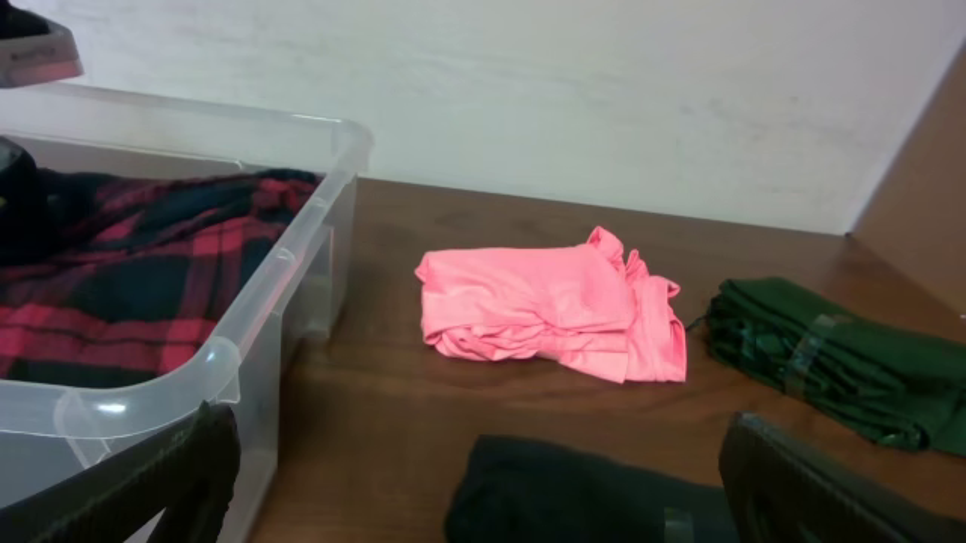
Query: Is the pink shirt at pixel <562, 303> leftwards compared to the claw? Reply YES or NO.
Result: NO.
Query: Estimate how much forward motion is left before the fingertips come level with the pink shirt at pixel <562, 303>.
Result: 24.5 centimetres.
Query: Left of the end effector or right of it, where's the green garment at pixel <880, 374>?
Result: Right.
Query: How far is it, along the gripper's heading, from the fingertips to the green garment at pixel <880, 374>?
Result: 20.0 centimetres.
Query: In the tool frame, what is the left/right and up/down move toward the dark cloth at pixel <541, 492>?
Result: Right 3.1 centimetres / down 13.6 centimetres.
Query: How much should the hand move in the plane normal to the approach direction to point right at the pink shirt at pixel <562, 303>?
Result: Right 6.0 centimetres / down 10.1 centimetres.
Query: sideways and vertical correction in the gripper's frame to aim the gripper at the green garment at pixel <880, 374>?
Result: Right 27.1 centimetres / down 13.1 centimetres.
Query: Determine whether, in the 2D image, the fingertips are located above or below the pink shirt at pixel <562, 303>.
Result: Below.
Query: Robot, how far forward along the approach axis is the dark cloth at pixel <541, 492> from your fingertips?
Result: 10.8 centimetres.
